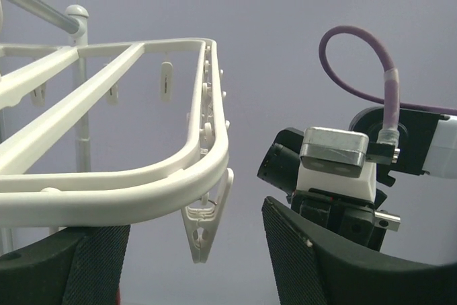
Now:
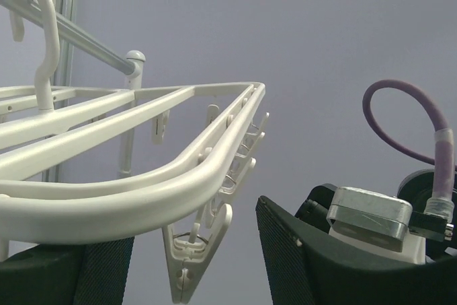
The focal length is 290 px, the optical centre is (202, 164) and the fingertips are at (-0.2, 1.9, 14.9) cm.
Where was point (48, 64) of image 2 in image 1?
out of view
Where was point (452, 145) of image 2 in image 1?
[398, 83]
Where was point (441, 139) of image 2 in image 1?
[389, 78]
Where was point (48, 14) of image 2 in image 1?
out of view
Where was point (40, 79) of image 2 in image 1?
out of view
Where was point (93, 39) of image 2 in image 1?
out of view
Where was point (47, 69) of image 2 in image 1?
out of view
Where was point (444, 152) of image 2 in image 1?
[392, 89]
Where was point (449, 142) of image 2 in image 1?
[395, 80]
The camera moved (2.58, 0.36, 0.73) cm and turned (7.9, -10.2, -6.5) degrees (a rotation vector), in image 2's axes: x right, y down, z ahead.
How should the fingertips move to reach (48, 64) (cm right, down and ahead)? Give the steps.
Same point in image 1: out of view, so can't triangulate
Estimated depth ≈ 23.3 cm
Right of the camera ≈ -12.6 cm
Down from the camera ≈ -8.1 cm
From the fingertips = (right, down, depth) - fingertips = (-12.6, -8.1, 23.3) - (-0.2, 1.9, 14.9) = (-12.4, -10.0, 8.4) cm
Between the fingers? no
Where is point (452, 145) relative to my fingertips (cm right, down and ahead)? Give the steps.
Same point in image 1: (398, 83)
Lens distortion: small
Without the rotation = (398, 83) rotated by (-7.9, 10.2, 6.5) degrees = (485, 144)
Shift in x = 485 - 452 = 33 px
Pixels from centre = 485 - 202 = 283 px
Depth = (focal length * move right - pixels from centre * move ahead) / shift = (290 * 2.58 - 283 * 0.73) / 33 = (748.2 - 206.59) / 33 = 541.61 / 33 = 16.4 cm
Right of the camera ≈ 14.4 cm
Down from the camera ≈ -1.1 cm
From the fingertips = (right, down, depth) - fingertips = (14.4, -1.1, 16.4) - (-0.2, 1.9, 14.9) = (14.6, -3.0, 1.5) cm
Between the fingers? no
